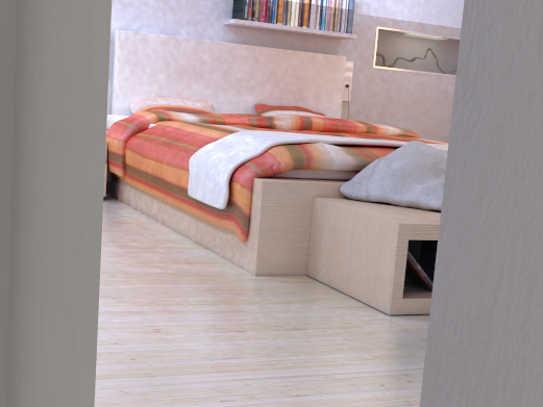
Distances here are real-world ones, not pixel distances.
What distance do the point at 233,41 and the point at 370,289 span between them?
3.74 m

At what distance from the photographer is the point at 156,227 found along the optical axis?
14.7ft

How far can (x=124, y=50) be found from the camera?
6122 millimetres

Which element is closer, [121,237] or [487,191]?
[487,191]

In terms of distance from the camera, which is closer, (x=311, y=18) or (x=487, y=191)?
(x=487, y=191)

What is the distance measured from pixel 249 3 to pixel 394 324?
12.7 feet

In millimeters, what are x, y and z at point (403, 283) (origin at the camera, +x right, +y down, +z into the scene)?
(429, 260, 2970)

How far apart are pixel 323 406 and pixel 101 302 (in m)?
1.06

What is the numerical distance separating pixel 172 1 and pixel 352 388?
457 centimetres

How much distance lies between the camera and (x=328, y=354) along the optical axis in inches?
96.7

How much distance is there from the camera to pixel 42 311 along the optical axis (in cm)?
96

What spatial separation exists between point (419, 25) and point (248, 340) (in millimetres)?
4968

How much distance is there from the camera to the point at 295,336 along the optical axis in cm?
262

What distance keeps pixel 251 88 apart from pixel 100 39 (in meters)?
5.77

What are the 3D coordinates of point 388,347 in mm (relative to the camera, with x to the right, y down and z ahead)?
(329, 406, 2577)

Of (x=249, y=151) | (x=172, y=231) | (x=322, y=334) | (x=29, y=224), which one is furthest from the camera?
(x=172, y=231)

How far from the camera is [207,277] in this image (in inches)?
133

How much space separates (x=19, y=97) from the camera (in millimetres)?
1111

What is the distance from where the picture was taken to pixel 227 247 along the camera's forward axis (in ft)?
12.3

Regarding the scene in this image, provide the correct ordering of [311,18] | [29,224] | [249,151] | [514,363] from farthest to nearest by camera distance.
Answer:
[311,18], [249,151], [29,224], [514,363]

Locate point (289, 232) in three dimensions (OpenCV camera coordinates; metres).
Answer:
(0.07, 0.11, 3.50)

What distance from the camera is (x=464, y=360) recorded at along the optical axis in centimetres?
87

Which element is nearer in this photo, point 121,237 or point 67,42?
point 67,42
